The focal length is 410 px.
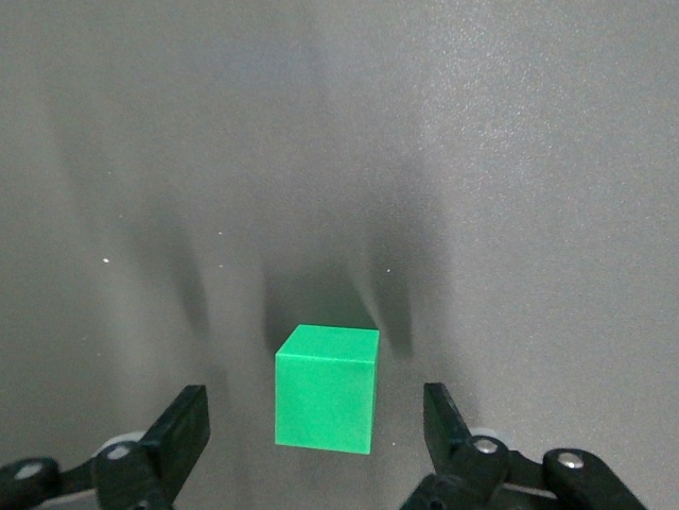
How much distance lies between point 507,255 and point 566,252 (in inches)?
0.85

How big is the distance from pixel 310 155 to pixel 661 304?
147 mm

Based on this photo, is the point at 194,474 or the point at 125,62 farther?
the point at 194,474

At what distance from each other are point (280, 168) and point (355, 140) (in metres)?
0.03

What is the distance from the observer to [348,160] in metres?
0.16

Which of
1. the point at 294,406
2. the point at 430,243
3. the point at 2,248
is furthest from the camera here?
the point at 2,248

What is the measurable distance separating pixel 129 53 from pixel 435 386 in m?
0.18

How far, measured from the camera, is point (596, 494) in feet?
0.29

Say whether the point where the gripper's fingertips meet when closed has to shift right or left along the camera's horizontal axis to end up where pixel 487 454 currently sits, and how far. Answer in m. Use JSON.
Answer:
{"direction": "right", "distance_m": 0.047}

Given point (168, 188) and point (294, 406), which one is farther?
point (168, 188)

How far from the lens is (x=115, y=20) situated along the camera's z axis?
0.549ft

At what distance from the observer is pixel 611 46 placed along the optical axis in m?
0.14

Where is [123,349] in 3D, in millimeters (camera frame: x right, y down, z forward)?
(-102, 42, 191)

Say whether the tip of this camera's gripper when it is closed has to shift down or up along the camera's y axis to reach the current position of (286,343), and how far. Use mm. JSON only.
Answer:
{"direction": "up", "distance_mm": 31}

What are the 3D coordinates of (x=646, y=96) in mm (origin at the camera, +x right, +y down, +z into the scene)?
(108, -58, 145)

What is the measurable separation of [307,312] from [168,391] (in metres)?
0.08

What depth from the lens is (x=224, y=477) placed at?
0.636ft

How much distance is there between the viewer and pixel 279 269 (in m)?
0.17

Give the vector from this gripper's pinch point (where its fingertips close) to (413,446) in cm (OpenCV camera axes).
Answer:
(4.1, 1.9, 1.4)

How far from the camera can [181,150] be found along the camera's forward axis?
0.565 feet

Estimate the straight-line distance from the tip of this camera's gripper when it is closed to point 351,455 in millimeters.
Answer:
35

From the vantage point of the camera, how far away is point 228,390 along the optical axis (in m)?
0.19

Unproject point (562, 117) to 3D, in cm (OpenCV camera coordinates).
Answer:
(8.1, -5.2, 15.0)

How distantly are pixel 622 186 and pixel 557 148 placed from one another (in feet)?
0.09

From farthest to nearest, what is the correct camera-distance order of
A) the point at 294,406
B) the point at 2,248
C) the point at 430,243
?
the point at 2,248, the point at 430,243, the point at 294,406

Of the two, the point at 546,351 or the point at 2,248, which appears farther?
the point at 2,248

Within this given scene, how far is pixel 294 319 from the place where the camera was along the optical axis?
0.580 feet
